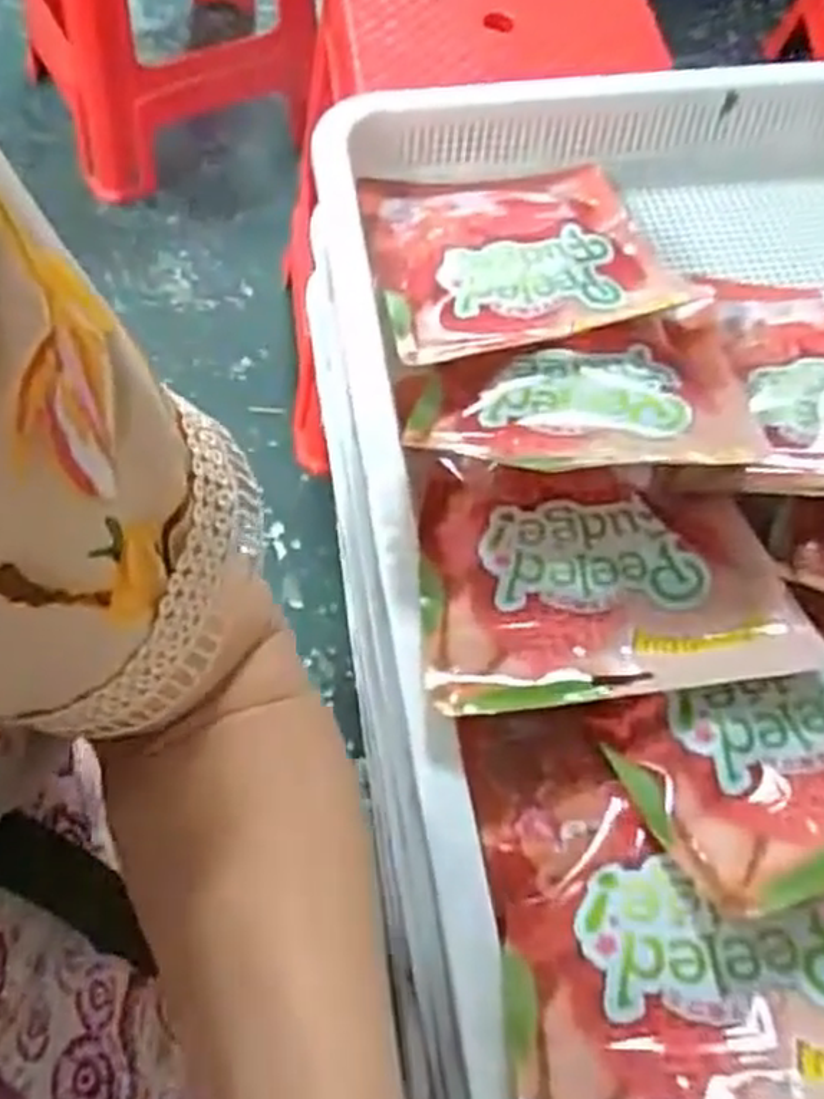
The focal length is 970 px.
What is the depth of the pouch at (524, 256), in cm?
54.1
